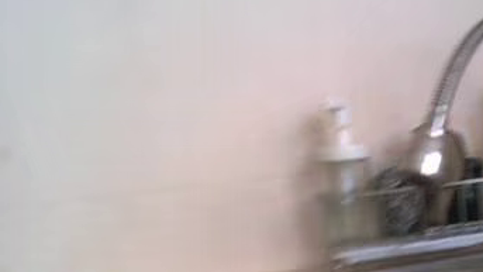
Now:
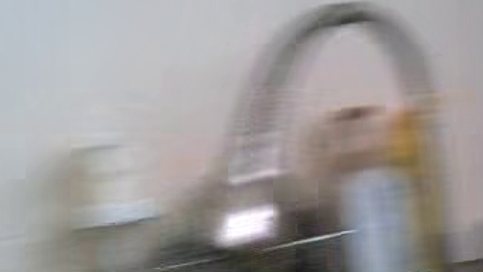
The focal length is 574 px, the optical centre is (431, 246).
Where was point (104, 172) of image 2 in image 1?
[334, 125]
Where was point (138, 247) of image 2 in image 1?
[356, 177]
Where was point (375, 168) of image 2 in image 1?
out of view
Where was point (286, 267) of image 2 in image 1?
[453, 200]
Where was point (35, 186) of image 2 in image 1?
[295, 132]
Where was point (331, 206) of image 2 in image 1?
out of view
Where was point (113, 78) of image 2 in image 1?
[346, 57]
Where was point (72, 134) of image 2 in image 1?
[319, 97]
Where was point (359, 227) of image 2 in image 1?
out of view
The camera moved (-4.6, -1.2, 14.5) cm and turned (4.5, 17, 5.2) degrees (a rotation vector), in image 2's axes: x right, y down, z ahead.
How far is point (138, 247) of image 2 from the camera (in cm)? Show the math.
Match in image 1: (356, 177)
Lens distortion: small
Corrected for the turn = (356, 177) rotated by (-4.5, -17, -5.2) degrees = (167, 234)
Shift in x = 167 - 138 = 29 px
Pixels from centre = 167 - 431 = -264 px
Depth = (focal length * move right - pixels from centre * move ahead) / shift = (574 * (-4.6) - (-264) * 14.5) / 29 = (-2640.4 - (-3828)) / 29 = 1187.6 / 29 = 41.0 cm
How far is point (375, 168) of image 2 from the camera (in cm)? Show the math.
Match in image 1: out of view, so can't triangulate
Depth ~ 50.3 cm
